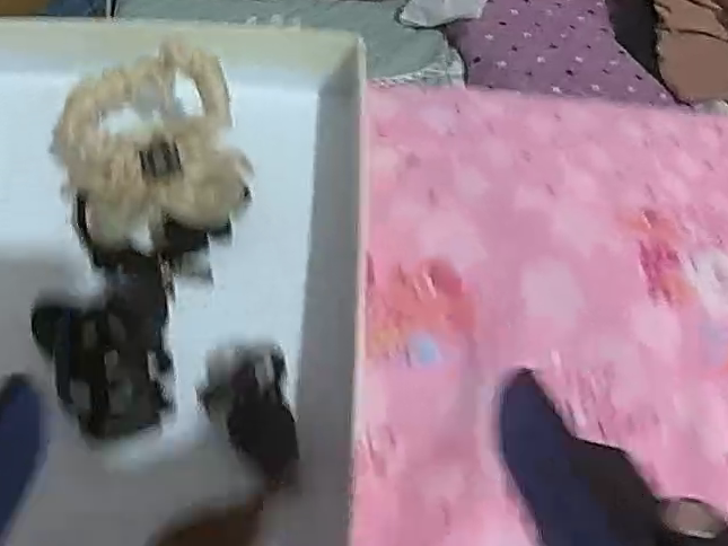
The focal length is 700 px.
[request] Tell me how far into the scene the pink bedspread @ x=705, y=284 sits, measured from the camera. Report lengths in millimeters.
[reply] 246 mm
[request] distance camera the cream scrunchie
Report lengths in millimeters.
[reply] 258 mm
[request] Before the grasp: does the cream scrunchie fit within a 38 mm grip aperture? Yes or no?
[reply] no
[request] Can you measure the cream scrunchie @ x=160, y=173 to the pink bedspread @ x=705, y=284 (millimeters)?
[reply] 227 mm
